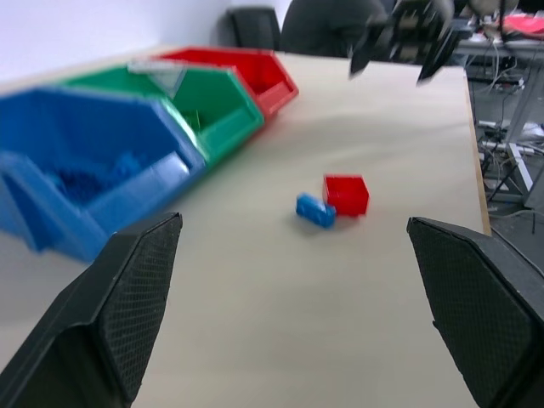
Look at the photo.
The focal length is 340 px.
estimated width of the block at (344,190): 3 cm
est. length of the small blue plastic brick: 3 cm
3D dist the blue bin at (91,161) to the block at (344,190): 23 cm
